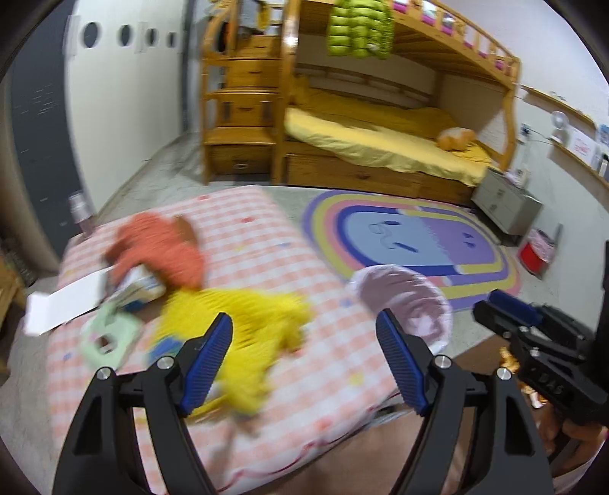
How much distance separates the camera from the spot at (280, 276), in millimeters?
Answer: roughly 312 millimeters
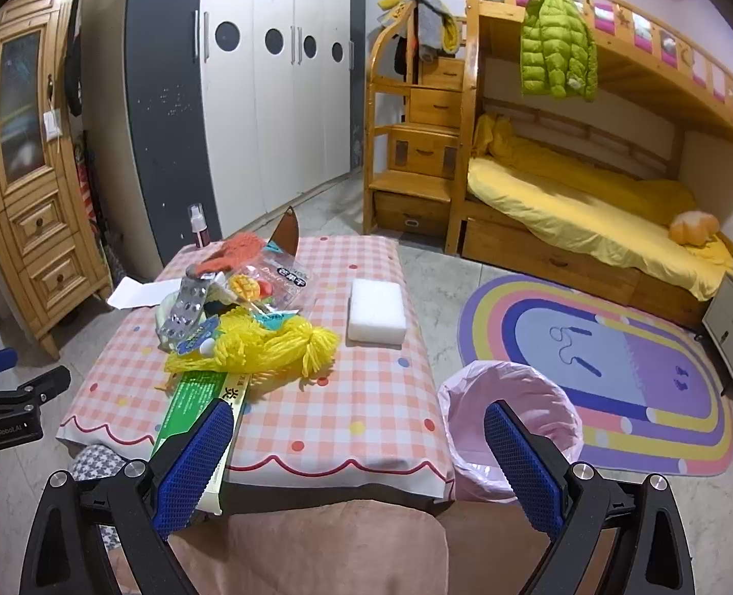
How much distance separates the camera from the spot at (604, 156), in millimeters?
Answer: roughly 1880 millimeters
